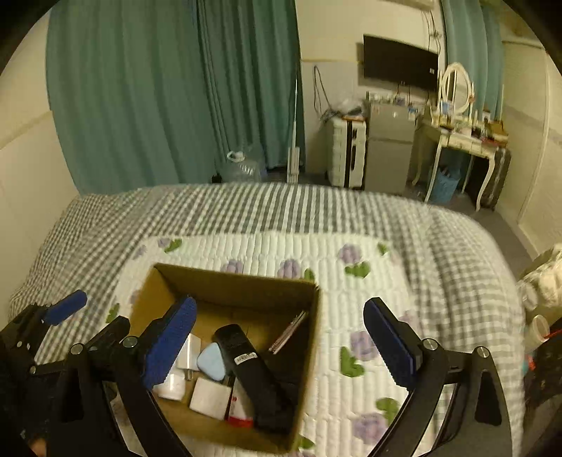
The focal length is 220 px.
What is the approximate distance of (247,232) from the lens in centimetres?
42.8

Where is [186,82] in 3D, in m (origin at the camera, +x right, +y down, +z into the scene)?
(-0.793, -1.299, 1.367)

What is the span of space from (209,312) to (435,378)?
12.70 inches

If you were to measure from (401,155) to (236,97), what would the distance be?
1.609 metres

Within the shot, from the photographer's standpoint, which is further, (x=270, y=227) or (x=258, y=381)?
(x=270, y=227)

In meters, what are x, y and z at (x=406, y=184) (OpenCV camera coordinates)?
(1.263, -0.514, 1.863)

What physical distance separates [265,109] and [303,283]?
2.036 m

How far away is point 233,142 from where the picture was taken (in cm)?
208.9

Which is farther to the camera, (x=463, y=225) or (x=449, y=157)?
(x=449, y=157)

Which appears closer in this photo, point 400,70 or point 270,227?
point 270,227

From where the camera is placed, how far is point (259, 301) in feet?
0.914

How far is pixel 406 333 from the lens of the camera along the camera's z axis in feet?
0.239

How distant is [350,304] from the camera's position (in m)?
0.304

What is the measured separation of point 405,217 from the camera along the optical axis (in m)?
0.417

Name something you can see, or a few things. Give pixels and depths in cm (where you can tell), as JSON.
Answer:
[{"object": "white block", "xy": [210, 397], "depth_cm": 21.1}, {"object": "dressing table", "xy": [460, 141]}, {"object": "black remote-like bar", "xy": [253, 369], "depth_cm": 21.9}, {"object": "red rose-patterned card", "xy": [289, 332]}, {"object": "small fridge", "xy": [386, 155], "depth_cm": 152.5}, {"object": "white floral quilt", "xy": [351, 253], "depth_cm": 36.7}]

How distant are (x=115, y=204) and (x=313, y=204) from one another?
0.634 m

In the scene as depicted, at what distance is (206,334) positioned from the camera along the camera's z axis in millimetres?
292

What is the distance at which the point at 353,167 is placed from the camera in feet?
5.339
